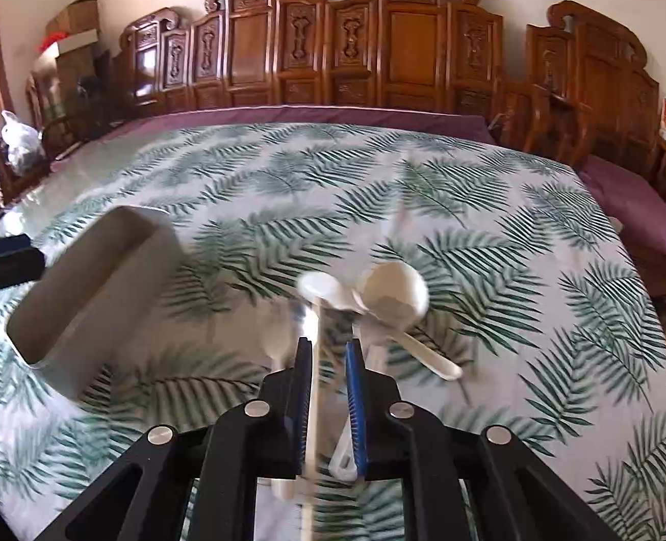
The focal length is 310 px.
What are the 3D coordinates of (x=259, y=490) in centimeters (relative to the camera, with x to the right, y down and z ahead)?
(-4.4, 13.4, 15.4)

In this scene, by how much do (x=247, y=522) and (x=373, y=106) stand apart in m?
1.28

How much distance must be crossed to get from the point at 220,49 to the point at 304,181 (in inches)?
49.28

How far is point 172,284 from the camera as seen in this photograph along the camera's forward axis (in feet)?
0.94

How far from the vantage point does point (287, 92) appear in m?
1.17

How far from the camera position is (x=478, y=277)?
27.7cm

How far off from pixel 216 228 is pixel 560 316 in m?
0.38

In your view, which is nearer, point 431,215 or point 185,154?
point 431,215

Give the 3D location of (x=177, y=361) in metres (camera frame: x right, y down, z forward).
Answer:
(-0.125, 0.073, 0.223)

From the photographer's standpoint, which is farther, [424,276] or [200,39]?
[200,39]

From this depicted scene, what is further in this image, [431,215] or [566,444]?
[431,215]

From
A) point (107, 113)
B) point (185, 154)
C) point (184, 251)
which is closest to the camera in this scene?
point (184, 251)

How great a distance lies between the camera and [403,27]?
0.91 metres

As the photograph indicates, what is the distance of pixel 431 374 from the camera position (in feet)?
0.69

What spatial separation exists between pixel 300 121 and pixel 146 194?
0.69m

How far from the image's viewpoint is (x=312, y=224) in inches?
13.62

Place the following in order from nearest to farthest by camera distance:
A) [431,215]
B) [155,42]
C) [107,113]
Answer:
[431,215] < [155,42] < [107,113]

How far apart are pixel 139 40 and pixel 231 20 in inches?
26.22

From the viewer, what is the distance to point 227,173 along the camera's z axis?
1.501ft

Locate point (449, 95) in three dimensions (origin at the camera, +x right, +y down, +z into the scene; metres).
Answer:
(0.441, -0.661, 0.998)

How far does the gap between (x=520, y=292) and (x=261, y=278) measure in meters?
0.25

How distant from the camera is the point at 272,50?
1.08 m

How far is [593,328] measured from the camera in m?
0.22
